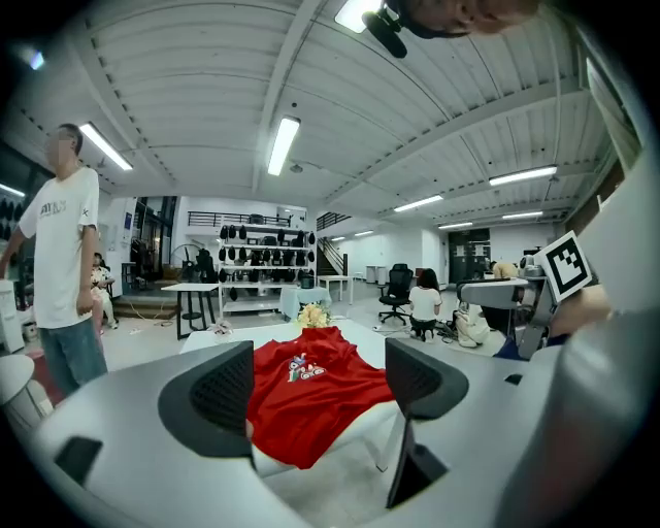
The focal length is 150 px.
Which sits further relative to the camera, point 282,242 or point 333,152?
point 282,242

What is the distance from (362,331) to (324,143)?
2481 mm

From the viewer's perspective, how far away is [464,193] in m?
2.646

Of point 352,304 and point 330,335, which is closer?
point 330,335

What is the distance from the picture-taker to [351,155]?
222.6 cm

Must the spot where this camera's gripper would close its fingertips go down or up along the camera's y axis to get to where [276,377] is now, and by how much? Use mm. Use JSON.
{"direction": "down", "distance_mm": 243}

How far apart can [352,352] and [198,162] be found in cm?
354.7

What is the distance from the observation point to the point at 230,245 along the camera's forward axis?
2670mm

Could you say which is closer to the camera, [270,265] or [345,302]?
[270,265]

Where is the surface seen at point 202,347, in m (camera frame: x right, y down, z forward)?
(-0.467, 0.313, 0.446)

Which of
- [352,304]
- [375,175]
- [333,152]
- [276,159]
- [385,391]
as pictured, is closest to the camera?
[385,391]

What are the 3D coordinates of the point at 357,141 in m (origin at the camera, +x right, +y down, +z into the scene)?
(0.441, -1.787, 1.902)

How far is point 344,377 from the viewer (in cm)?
36.3

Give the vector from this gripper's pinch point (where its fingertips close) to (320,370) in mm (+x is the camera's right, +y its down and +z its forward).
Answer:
(-28, 260, 290)

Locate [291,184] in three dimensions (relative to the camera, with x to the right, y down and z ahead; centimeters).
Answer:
(-81.1, -180.6, 323.4)

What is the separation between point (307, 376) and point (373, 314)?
320.4cm

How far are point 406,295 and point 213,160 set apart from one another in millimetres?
4362

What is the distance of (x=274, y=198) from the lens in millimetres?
3575

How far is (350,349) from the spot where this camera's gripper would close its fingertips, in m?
0.447

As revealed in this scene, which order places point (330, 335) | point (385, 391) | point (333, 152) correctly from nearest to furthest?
point (385, 391)
point (330, 335)
point (333, 152)

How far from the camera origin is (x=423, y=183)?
9.270 ft

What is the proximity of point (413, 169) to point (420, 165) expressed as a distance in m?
0.171

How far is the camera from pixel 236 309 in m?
2.803

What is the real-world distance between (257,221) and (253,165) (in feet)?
3.586

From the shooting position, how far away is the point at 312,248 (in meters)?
3.583

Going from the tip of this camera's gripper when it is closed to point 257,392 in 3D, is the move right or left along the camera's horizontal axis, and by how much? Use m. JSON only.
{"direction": "left", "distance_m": 0.164}

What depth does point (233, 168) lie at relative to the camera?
2.411 meters
